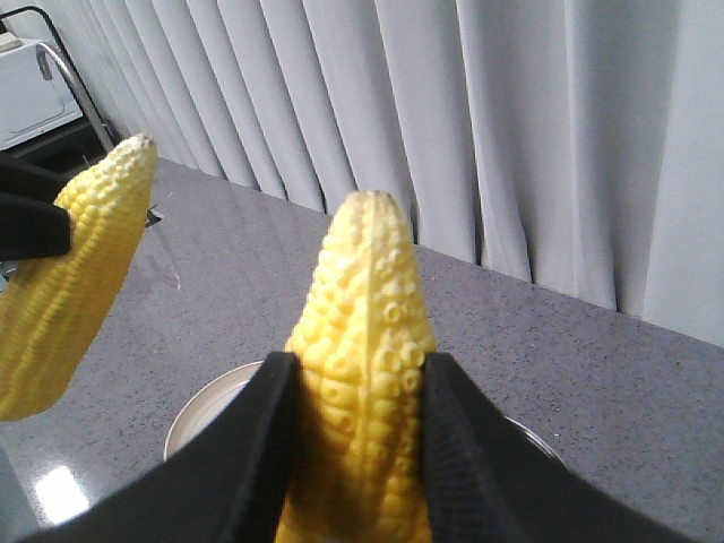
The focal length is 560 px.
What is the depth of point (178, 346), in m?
0.860
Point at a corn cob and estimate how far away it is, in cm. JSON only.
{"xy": [57, 300], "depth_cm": 26.8}
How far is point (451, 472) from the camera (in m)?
0.087
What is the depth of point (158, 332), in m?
0.911
